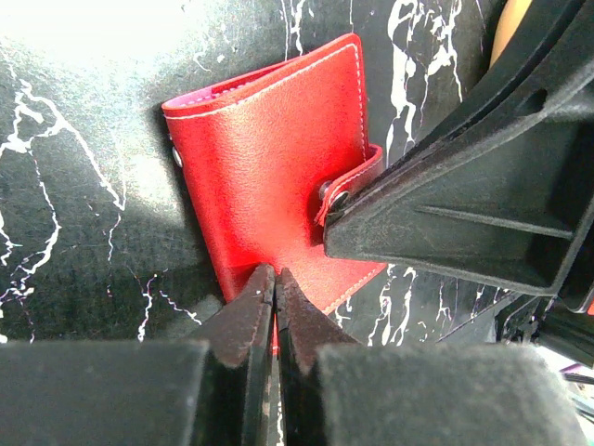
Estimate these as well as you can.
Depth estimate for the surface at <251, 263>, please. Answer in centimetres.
14.2 cm
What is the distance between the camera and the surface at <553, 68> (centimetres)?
11.4 cm
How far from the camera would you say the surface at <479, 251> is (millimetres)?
149 mm
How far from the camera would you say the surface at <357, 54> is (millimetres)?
139 mm
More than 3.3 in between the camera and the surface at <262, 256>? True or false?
true
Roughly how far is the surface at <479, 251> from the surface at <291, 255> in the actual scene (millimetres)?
69 mm
